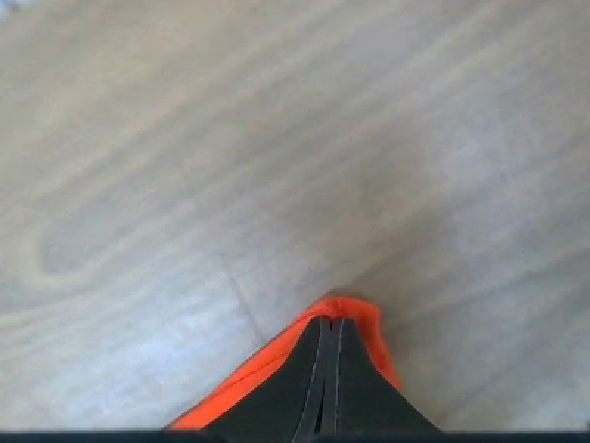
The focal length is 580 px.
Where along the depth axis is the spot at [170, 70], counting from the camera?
It's about 15.7 cm away.
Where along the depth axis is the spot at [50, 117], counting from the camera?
It's about 16.3 cm away.
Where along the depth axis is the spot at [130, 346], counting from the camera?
It's about 16.3 cm away.
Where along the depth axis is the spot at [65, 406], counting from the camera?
It's about 16.7 cm away.
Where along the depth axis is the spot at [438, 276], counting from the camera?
It's about 15.0 cm away.
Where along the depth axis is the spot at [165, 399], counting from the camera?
It's about 16.3 cm away.
